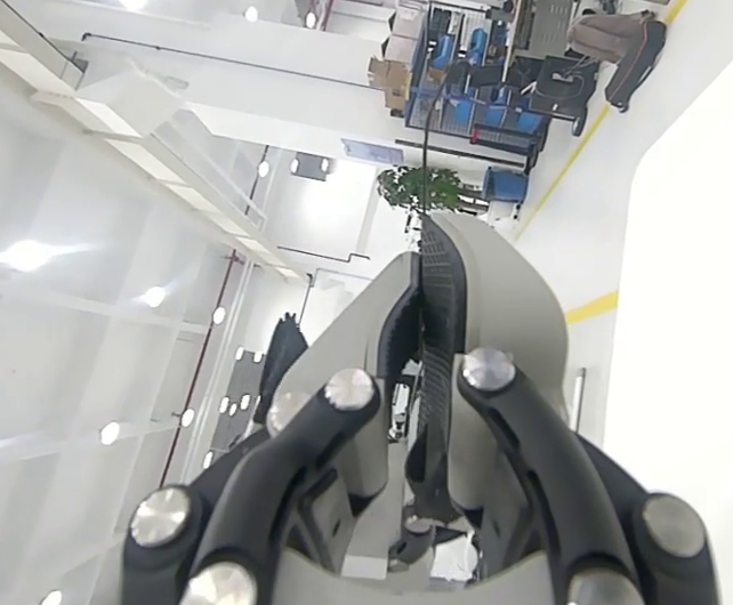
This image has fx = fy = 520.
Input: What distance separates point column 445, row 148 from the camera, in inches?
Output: I'd say 206.4 inches.
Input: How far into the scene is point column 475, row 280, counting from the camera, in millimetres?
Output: Its depth is about 102 millimetres.
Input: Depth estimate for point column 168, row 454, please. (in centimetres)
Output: 796.8 centimetres, roughly.
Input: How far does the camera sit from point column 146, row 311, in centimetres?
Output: Roughly 728.3 centimetres.
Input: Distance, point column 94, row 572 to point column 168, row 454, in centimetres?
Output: My estimate is 152.1 centimetres.
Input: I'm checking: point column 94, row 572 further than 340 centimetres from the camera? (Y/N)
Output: Y
